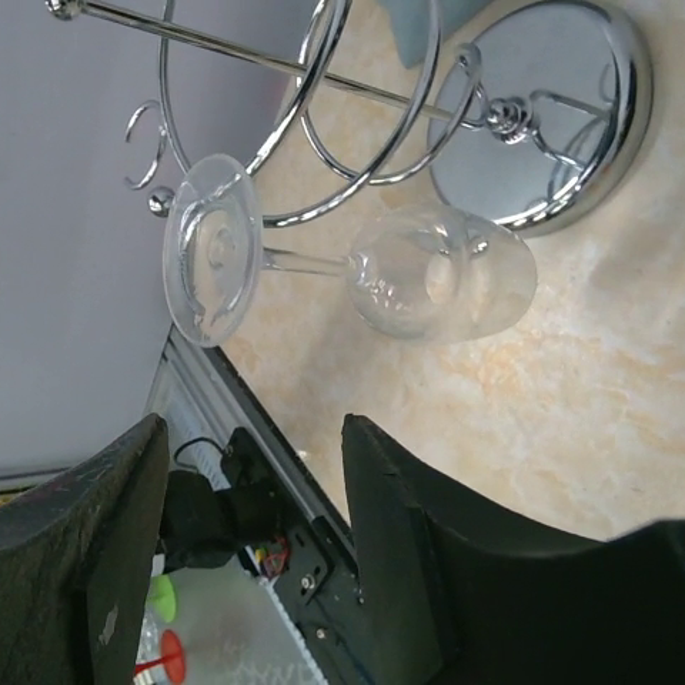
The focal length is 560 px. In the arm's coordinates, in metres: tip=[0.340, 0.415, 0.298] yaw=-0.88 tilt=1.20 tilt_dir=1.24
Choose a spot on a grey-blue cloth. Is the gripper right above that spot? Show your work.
Grey-blue cloth: pixel (413, 50)
Spot straight below the gripper: (649, 398)
Offset right in the picture ≈ -0.144 m
Offset up in the picture ≈ 0.262 m
Picture right, in the arm's axes = (cos(yaw), sin(yaw)) = (cos(-0.88), sin(-0.88)) = (0.637, -0.771)
Picture up, in the arm's axes = (-sin(yaw), cos(yaw)) = (0.771, 0.637)
Move = offset right * picture right + offset up * picture up = -0.144 * (0.637, -0.771) + 0.262 * (0.771, 0.637) = (0.110, 0.278) m
New position = tip + move = (0.340, 0.415) + (0.110, 0.278) = (0.450, 0.693) m
Length of the move = sqrt(0.110^2 + 0.278^2) = 0.299 m
Lined up (within 0.02 m)? 0.299 >= 0.02, so no
